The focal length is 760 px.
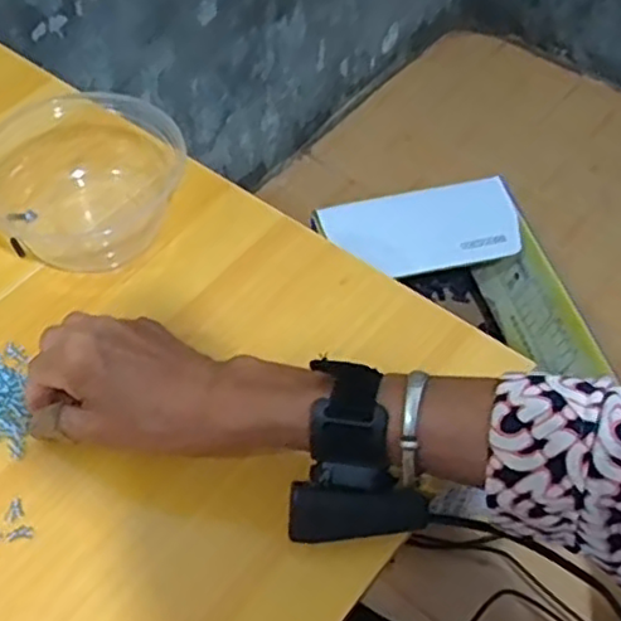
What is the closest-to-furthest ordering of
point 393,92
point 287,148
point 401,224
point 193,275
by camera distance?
1. point 193,275
2. point 401,224
3. point 287,148
4. point 393,92

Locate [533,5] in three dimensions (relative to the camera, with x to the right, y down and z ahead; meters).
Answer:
(0.408, -0.560, 1.448)

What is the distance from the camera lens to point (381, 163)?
1.328m

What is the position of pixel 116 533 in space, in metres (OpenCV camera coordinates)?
(-0.104, 0.120, 0.401)

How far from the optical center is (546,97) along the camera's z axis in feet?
4.654

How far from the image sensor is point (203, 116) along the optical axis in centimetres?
106.6

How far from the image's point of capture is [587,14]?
140.6cm

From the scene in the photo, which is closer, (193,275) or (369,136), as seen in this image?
(193,275)

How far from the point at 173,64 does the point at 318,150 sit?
0.410 meters

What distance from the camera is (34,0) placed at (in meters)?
0.762

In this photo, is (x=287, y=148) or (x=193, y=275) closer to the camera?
(x=193, y=275)

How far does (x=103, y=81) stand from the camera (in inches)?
34.65

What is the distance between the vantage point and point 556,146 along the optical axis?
53.30 inches

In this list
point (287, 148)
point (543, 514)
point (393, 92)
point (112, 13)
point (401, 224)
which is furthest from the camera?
point (393, 92)

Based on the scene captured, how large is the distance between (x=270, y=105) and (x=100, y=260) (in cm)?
73.6

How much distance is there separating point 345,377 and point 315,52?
946 millimetres

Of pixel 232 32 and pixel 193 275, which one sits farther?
pixel 232 32

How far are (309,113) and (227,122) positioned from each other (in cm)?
21.3

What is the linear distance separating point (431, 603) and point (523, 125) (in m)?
0.884

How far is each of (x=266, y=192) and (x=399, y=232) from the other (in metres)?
0.335

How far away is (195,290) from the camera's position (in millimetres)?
511

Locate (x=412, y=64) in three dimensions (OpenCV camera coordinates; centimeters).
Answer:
(19.9, -48.3, 153.0)

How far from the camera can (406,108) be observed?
1.439 meters
